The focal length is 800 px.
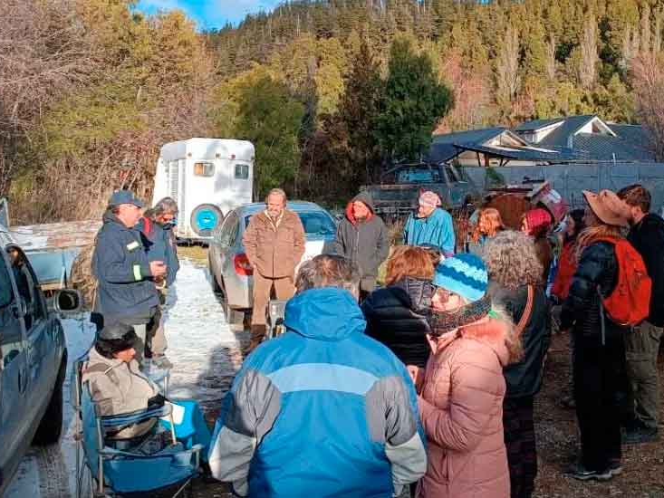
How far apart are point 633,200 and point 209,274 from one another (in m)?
9.36

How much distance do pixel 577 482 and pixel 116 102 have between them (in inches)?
1019

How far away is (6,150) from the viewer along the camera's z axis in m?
22.4

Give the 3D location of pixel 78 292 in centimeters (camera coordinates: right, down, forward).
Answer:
(-172, 29, 548)

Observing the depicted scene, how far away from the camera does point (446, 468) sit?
2985 millimetres

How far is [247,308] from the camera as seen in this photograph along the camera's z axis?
986cm

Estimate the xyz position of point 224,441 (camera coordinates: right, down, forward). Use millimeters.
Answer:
(-341, 610, 2553)

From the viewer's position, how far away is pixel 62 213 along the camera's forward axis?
23312mm

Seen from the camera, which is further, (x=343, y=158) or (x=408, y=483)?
(x=343, y=158)

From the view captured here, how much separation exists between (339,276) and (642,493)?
2.99 m

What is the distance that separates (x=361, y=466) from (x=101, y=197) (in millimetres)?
24374

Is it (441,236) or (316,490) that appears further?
(441,236)

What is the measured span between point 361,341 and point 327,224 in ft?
28.0

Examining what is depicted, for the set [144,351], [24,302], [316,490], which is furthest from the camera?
[144,351]

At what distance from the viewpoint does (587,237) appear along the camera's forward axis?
494cm

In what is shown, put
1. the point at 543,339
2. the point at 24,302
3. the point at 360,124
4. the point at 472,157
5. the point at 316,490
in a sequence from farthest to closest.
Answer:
1. the point at 472,157
2. the point at 360,124
3. the point at 24,302
4. the point at 543,339
5. the point at 316,490

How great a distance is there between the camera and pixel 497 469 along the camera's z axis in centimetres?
304

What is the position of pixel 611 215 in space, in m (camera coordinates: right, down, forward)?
(1.70, -0.21, 4.86)

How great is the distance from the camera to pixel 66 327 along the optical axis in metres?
9.90

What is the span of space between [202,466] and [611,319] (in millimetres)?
2547

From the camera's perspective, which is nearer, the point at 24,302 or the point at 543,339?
the point at 543,339

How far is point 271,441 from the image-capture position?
2.51 metres

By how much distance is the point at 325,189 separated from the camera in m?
34.8
